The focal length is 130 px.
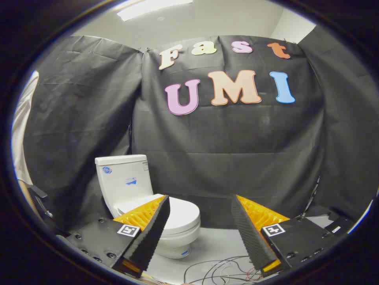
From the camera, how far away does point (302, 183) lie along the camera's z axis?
605 millimetres

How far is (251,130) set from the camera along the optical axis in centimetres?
74.3

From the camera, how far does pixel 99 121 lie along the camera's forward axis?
761 mm

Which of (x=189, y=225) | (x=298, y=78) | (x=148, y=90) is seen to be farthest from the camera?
(x=148, y=90)

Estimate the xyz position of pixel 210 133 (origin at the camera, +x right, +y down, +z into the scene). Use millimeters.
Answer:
(137, -64, 837)

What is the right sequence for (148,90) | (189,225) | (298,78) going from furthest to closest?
(148,90) → (298,78) → (189,225)

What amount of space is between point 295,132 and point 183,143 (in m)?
0.79

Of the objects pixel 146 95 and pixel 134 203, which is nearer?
pixel 134 203

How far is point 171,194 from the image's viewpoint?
947 millimetres

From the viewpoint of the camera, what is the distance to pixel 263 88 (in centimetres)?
68.8

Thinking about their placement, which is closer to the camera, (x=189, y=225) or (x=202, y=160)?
(x=189, y=225)

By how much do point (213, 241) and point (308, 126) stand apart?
116.1 centimetres

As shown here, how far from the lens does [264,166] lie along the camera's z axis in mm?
723

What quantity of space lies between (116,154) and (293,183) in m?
1.35

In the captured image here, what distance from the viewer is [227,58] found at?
0.75m

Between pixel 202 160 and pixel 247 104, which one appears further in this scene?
pixel 202 160

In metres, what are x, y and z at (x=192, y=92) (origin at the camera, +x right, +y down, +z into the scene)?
(0.013, -0.406, 0.856)

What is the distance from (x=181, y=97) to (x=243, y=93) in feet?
1.45

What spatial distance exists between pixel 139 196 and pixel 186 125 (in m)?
0.63

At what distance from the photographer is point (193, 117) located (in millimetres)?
872

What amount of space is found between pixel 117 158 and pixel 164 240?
1.725 feet

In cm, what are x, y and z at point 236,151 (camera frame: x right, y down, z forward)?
(29.8, 7.0, 78.6)

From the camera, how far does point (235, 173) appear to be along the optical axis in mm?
785
